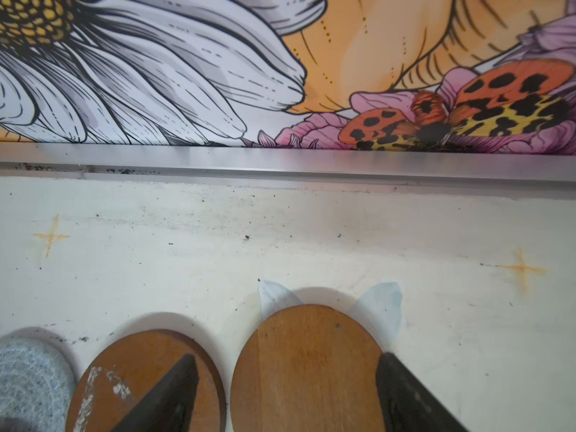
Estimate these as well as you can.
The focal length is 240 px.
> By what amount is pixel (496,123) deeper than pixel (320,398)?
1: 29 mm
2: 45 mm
1
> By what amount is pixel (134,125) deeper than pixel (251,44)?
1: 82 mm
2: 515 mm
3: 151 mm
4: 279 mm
1
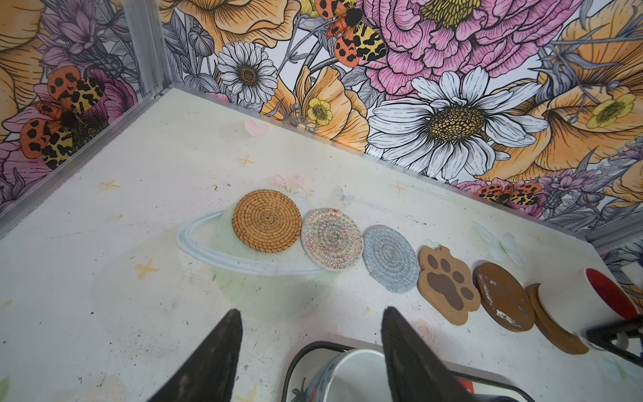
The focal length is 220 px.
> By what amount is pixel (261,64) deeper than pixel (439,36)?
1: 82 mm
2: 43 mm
1
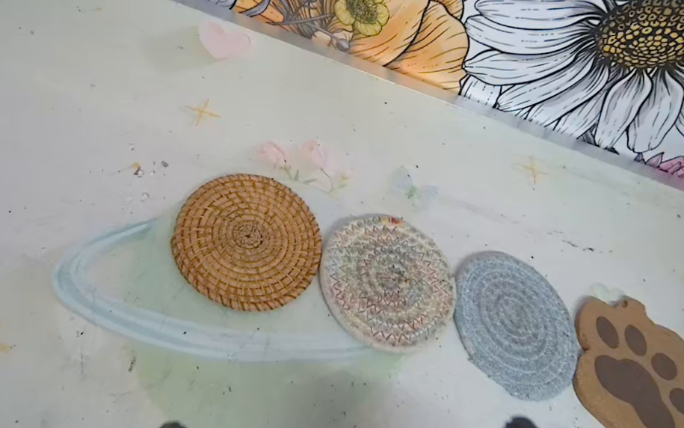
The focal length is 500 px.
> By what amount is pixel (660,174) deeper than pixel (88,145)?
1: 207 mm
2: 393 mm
1
